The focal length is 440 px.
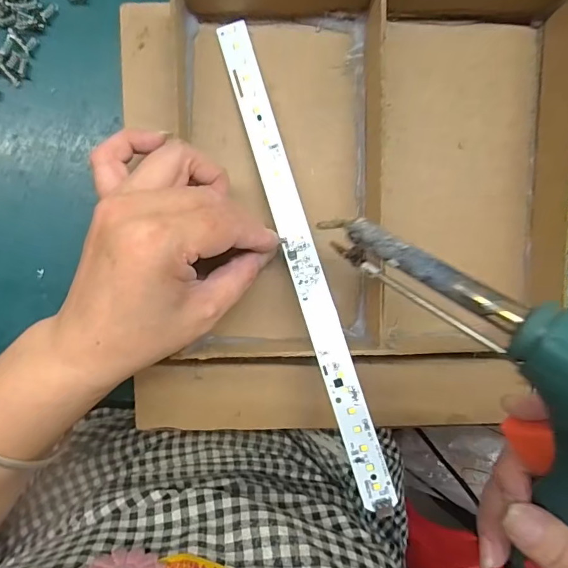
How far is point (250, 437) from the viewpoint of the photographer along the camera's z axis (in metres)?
0.342

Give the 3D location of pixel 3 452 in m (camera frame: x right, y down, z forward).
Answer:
(-0.142, 0.085, 0.210)

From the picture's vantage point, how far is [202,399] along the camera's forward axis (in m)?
0.274

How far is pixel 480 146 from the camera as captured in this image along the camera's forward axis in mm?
291

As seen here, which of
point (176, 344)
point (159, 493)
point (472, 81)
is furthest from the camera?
point (472, 81)

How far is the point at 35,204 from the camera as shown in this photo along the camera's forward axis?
266mm

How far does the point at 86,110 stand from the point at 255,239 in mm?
140

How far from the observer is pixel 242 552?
22.3 cm

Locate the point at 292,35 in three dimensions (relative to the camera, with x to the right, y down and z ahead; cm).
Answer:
(0.4, -14.7, 27.5)

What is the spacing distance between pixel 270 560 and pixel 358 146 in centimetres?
23.9

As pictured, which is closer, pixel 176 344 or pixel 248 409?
pixel 176 344

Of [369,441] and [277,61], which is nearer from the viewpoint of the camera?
[369,441]

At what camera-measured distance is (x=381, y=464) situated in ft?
0.763

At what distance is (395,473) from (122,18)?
1.418 feet

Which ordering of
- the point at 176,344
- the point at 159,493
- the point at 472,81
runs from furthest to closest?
1. the point at 472,81
2. the point at 159,493
3. the point at 176,344

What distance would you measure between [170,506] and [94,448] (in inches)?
4.62

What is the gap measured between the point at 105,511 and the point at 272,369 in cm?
13.3

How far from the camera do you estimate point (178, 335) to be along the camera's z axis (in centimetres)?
21.3

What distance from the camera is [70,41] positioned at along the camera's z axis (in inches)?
10.57

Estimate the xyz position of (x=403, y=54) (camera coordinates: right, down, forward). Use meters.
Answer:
(0.070, -0.136, 0.281)

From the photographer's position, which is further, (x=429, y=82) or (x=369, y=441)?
(x=429, y=82)

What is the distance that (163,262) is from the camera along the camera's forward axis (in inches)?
7.37

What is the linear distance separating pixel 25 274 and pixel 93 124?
10.1 cm
